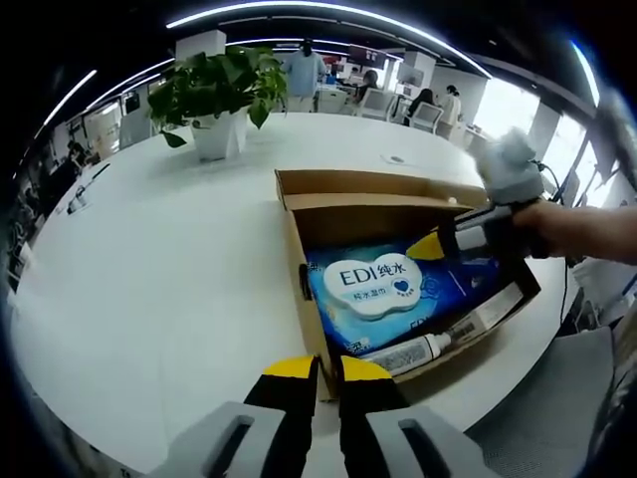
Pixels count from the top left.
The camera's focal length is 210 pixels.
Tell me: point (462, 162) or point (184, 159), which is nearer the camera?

point (184, 159)

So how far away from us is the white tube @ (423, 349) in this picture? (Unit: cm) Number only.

17.1

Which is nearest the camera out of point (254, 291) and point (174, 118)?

point (254, 291)

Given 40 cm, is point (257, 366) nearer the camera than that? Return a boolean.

True

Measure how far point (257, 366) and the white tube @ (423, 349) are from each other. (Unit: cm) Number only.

15.8

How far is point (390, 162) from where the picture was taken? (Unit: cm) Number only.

51.5

